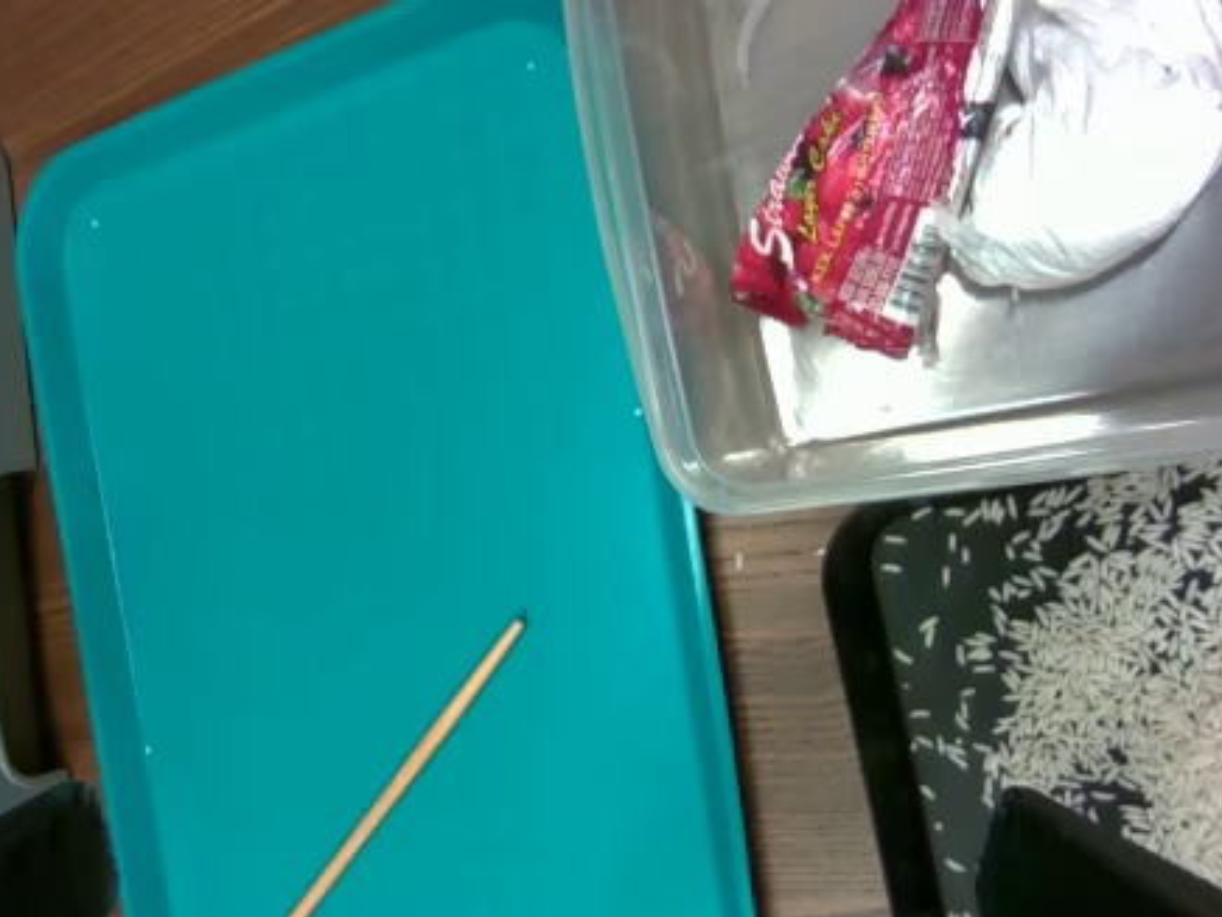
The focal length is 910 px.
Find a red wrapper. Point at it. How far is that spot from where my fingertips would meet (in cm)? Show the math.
Where the fingertips would meet: at (539, 835), depth ≈ 9.5 cm
Red wrapper: at (839, 256), depth ≈ 27.1 cm
Ahead = object depth − fingertip depth = 27.1 − 9.5 = 17.6 cm
Right of the fingertips ≈ 8.9 cm
Down from the fingertips ≈ -10.8 cm
Straight-line distance = √(ahead² + right² + down²) = √(17.6² + 8.9² + (-10.8)²) = 22.5 cm
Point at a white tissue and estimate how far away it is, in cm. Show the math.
Position in the image: (1105, 152)
Opposite edges: (1005, 109), (1205, 180)
Apparent span = √((1205 − 1005)² + (180 − 109)²) = 212 px
Physical span ≈ 5.1 cm
Depth = focal length × physical span ÷ apparent span = 910 × 5.1 ÷ 212 = 21.9 cm
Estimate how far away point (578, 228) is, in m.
0.328
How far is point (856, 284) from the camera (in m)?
0.271
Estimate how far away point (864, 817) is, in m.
0.300
